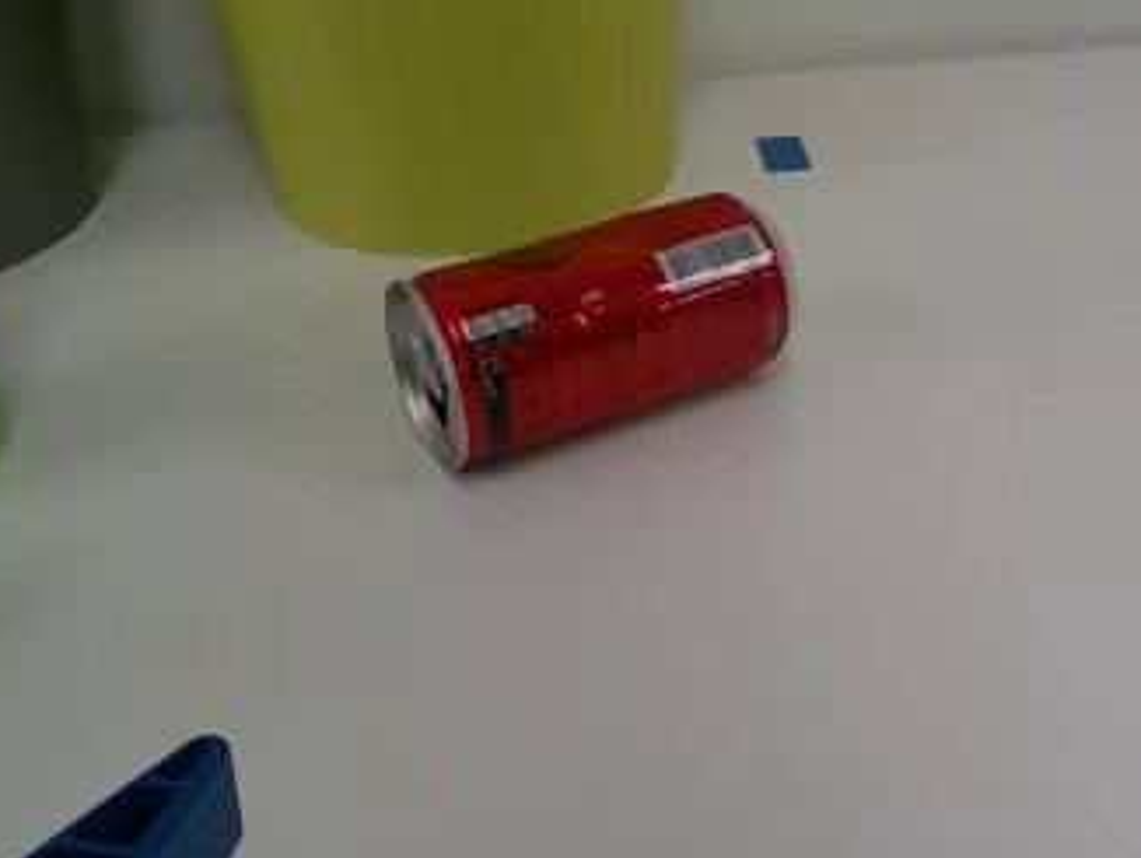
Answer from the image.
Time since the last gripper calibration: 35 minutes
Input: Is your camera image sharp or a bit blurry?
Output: The image is a bit blurry, with fine details such as the small print smeared.
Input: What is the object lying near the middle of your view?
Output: A red drink can
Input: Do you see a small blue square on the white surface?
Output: Yes, there is a small blue square on the surface.
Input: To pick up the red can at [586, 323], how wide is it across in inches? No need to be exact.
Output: 2
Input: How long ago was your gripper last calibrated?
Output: My gripper was last calibrated 35 minutes ago.
